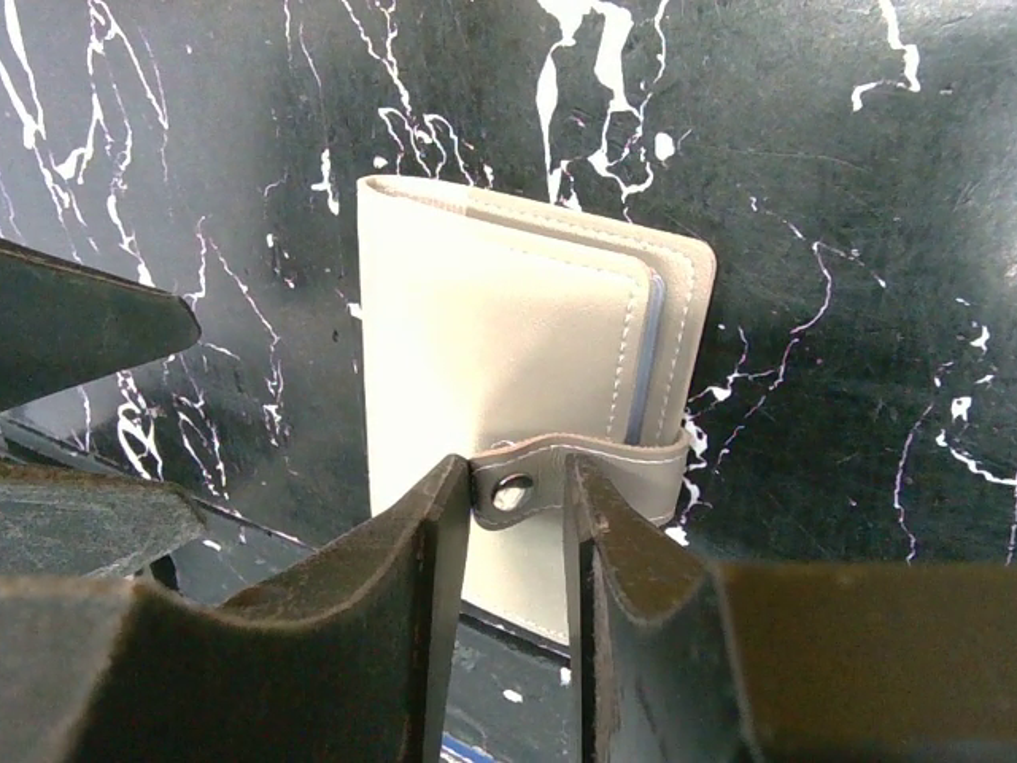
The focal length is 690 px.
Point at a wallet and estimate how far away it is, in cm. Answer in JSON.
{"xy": [536, 301], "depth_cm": 13.8}
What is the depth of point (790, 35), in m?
0.115
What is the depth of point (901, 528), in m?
0.139
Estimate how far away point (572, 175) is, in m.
0.144
